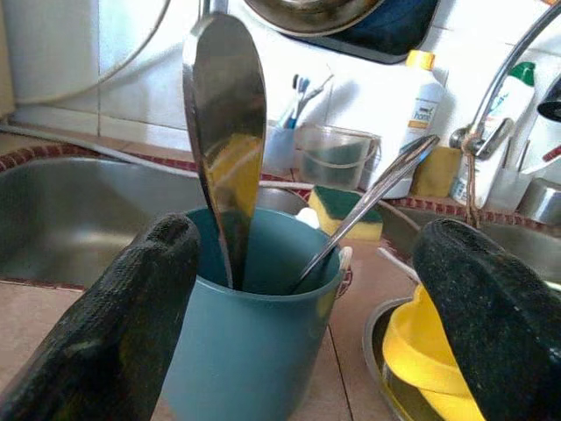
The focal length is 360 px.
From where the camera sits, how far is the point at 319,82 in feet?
1.69

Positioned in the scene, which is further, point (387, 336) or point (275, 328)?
point (387, 336)

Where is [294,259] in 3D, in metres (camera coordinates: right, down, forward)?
(0.007, 0.029, 0.197)

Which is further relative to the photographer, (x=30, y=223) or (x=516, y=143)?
(x=516, y=143)

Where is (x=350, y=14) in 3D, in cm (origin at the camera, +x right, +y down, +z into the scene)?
(9.8, -27.6, 49.6)

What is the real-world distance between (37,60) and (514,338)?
68.4 centimetres

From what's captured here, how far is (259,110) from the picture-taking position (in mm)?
149

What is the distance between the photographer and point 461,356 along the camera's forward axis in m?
0.08

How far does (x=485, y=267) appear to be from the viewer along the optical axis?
7.1 centimetres

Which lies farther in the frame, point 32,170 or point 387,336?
point 32,170

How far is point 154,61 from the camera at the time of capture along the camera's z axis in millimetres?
555

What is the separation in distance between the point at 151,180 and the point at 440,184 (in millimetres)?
498

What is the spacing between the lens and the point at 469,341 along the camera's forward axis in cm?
7.5

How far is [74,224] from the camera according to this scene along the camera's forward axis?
1.726 ft

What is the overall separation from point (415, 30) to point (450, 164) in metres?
0.24

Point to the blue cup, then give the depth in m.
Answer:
(250, 337), 0.134 m

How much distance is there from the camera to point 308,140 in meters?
0.53

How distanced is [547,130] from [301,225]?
2.219 ft
